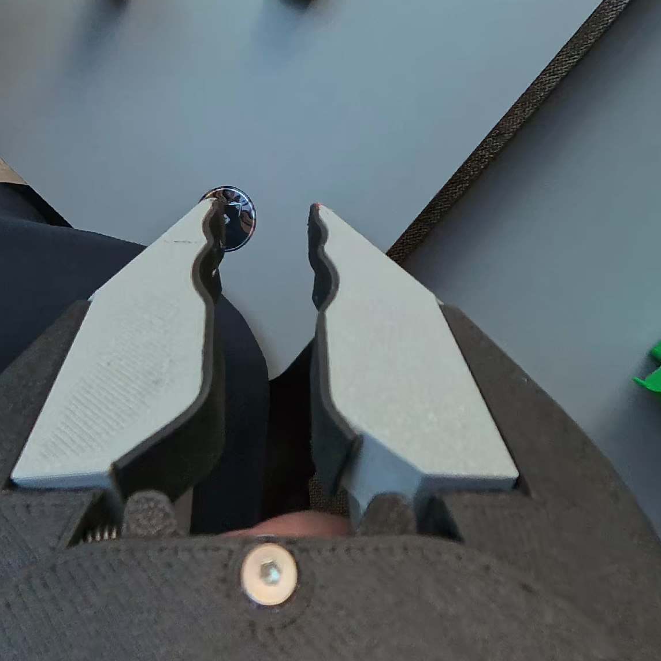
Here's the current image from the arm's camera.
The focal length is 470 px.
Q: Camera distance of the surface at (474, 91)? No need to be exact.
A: 21 cm.
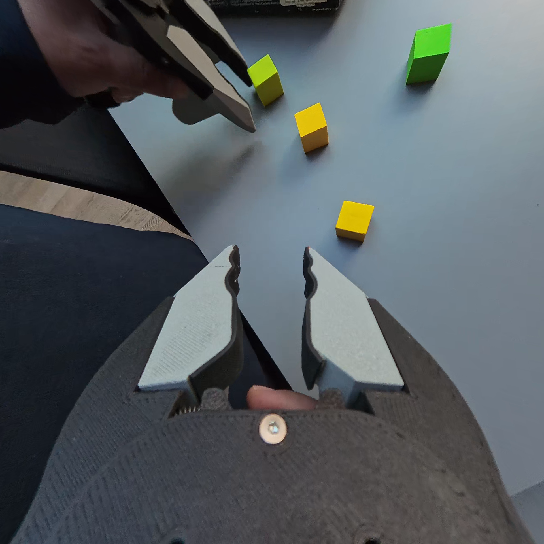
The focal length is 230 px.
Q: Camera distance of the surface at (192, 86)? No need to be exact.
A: 18 cm.
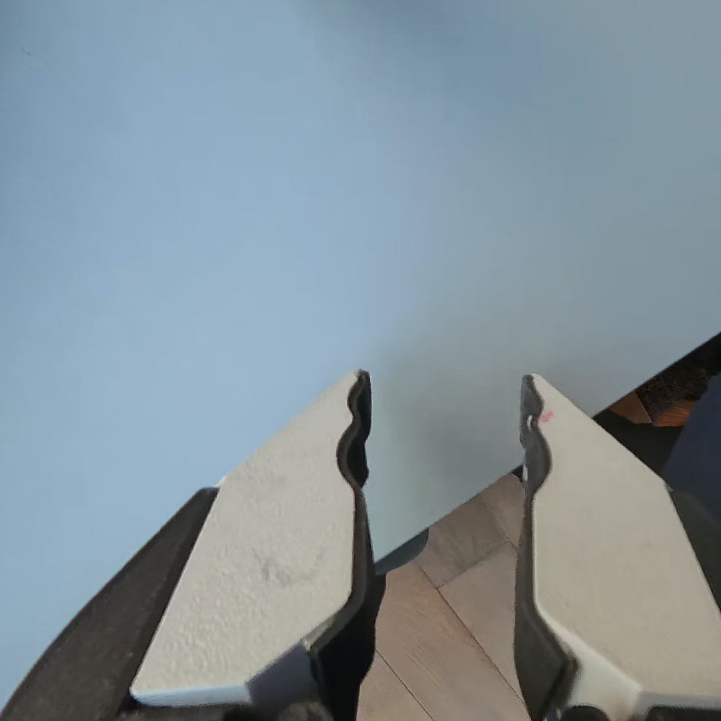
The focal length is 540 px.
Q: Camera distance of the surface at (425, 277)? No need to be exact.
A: 17 cm.
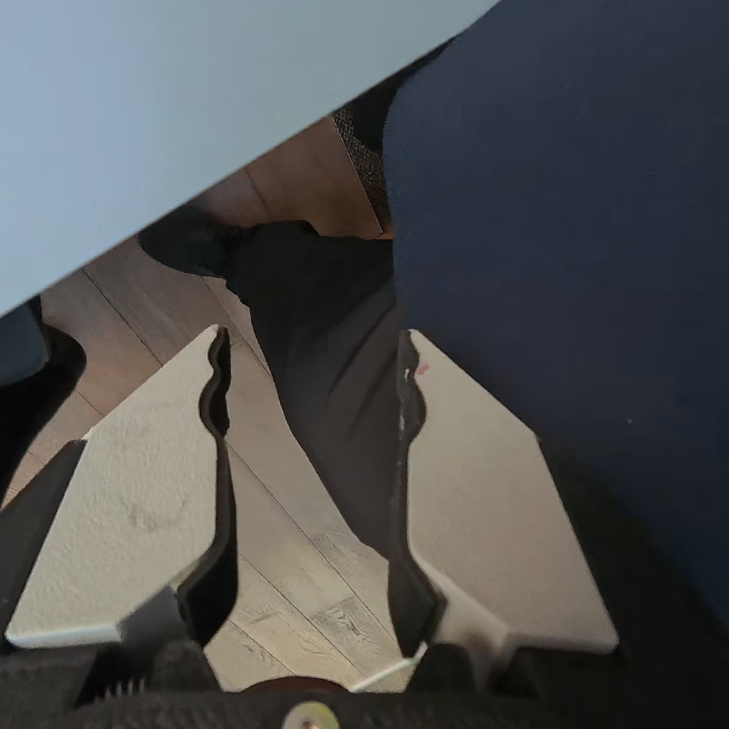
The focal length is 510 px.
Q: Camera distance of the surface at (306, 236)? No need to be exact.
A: 56 cm.
